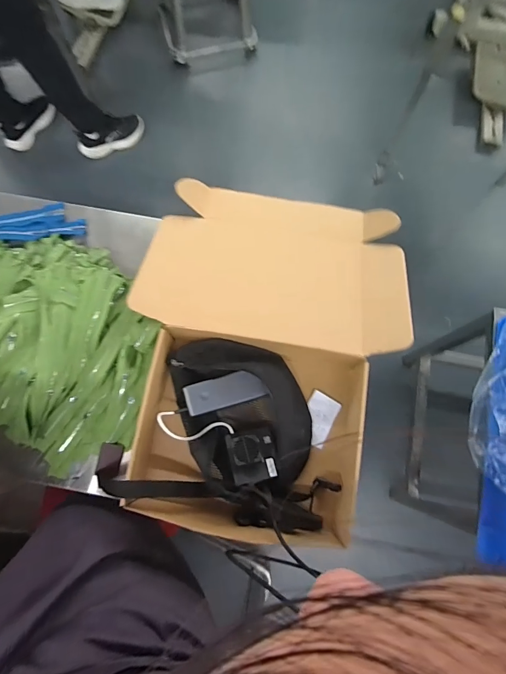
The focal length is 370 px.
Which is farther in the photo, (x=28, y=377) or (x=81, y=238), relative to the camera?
(x=81, y=238)

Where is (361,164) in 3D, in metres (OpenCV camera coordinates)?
(0.559, -0.885, 1.895)

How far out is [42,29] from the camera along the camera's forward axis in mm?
1192

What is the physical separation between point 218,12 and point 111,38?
0.534 metres

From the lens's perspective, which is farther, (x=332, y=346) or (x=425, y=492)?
(x=425, y=492)

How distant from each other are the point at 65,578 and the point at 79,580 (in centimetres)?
2.1

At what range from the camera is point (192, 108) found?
1689 millimetres

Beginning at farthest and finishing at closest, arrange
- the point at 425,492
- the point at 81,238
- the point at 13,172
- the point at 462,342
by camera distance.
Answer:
the point at 13,172 → the point at 425,492 → the point at 462,342 → the point at 81,238

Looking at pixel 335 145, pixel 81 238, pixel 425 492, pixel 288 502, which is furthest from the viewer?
pixel 335 145

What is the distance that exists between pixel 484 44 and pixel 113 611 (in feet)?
7.681

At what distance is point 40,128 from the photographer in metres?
1.419

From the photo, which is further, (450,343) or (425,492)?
(425,492)

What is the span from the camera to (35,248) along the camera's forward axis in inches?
26.91

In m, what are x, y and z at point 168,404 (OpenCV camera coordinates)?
(-0.141, 0.112, 0.618)

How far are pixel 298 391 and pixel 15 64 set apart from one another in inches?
57.88

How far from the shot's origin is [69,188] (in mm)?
1681

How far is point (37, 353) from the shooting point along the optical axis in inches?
22.36

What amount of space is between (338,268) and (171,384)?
0.364 m

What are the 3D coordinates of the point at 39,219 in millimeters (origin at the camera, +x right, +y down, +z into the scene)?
(-412, -226, 711)

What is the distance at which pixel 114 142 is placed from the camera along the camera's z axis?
1423mm

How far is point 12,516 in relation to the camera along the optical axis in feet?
3.380

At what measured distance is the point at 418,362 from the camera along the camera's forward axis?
111.3cm

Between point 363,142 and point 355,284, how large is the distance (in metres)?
1.541
